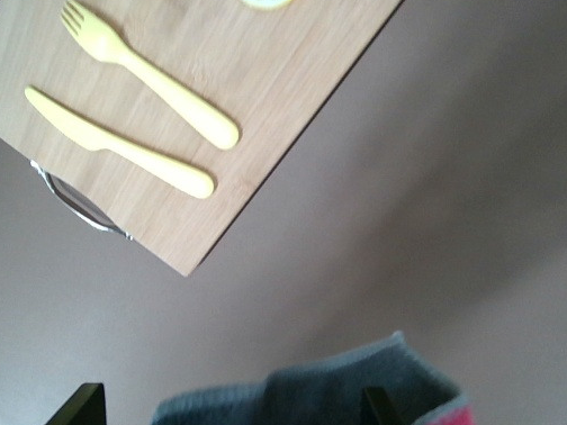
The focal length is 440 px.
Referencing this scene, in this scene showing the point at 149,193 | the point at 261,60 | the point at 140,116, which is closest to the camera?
the point at 261,60

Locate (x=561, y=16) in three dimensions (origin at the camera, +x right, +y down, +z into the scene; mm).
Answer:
(165, -117, 271)

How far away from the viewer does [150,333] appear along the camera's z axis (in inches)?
17.45

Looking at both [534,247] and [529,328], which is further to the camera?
[529,328]

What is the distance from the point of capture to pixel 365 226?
347 mm

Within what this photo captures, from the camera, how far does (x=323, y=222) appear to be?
35.4 centimetres

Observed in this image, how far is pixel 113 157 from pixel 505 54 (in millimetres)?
299

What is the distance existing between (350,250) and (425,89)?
0.134 meters

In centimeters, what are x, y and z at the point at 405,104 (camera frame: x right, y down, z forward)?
(8.4, -7.5, 30.7)

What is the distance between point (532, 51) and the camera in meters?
0.280

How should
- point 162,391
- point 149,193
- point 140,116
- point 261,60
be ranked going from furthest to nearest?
point 162,391 → point 149,193 → point 140,116 → point 261,60

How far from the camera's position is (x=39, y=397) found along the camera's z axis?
0.531 m

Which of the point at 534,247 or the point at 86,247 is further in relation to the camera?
the point at 86,247

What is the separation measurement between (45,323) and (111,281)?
0.394 feet

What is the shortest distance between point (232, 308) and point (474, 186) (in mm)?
233

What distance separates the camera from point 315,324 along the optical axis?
1.290 feet

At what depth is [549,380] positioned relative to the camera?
0.362m

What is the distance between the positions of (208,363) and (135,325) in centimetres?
8.7

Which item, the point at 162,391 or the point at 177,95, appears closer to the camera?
the point at 177,95

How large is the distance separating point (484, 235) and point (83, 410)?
296 millimetres

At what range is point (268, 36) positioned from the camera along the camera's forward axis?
0.985 ft

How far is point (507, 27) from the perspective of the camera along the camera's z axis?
0.914 feet

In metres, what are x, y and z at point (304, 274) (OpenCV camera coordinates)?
(0.018, 0.054, 0.376)
